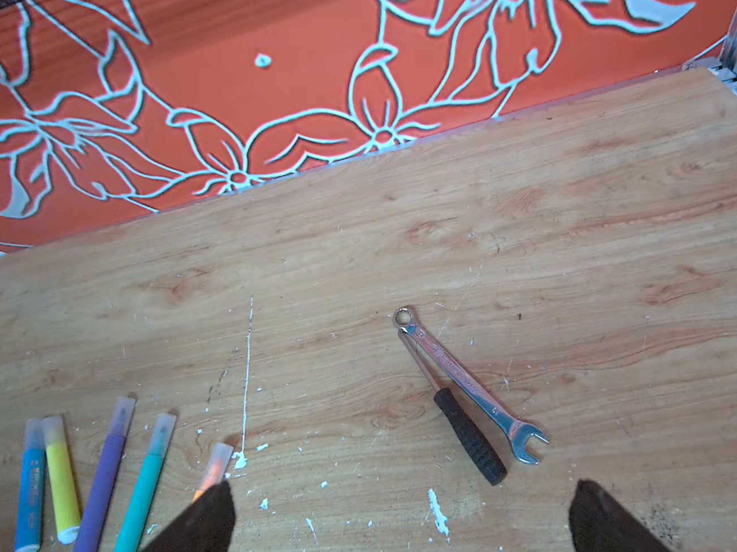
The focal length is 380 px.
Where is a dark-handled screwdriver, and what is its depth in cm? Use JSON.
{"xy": [477, 445], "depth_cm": 26.5}
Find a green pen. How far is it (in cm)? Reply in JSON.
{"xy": [132, 529], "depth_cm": 30.4}
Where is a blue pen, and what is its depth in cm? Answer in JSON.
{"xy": [31, 489], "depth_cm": 34.8}
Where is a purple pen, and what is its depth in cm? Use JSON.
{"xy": [87, 543], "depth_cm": 30.7}
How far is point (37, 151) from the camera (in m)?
0.530
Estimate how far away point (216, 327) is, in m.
0.418
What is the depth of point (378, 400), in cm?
32.3
